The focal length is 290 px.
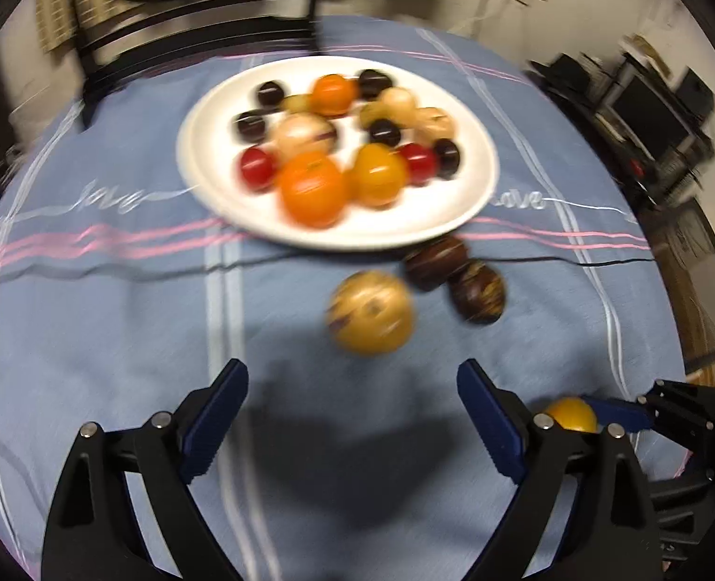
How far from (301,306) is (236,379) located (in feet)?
0.236

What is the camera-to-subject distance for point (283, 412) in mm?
142

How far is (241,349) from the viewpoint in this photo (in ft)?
0.498

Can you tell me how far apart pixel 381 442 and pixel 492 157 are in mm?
225

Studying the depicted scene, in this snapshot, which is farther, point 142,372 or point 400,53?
point 400,53

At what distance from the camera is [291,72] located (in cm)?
23.3

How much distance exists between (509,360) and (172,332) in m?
0.215

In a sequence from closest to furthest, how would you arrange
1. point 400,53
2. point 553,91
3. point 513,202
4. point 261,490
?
point 261,490
point 513,202
point 400,53
point 553,91

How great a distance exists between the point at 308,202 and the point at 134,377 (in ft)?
0.484

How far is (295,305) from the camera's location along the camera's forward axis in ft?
0.545

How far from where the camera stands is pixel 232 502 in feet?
0.370

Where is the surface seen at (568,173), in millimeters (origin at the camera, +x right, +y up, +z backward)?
(262, 142, -263)

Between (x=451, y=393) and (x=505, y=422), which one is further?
(x=451, y=393)

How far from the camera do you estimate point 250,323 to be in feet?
0.520

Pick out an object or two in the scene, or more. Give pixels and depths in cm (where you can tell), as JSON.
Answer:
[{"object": "tan round fruit", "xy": [370, 312], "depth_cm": 14.1}, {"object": "white plate", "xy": [464, 190], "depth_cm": 20.2}, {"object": "blue striped tablecloth", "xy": [116, 322], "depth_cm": 13.6}, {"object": "dark chair", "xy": [203, 43]}]

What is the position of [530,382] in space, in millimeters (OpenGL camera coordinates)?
(118, -63, -165)

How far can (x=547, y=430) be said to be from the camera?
0.065 meters

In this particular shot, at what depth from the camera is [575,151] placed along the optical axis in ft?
0.952
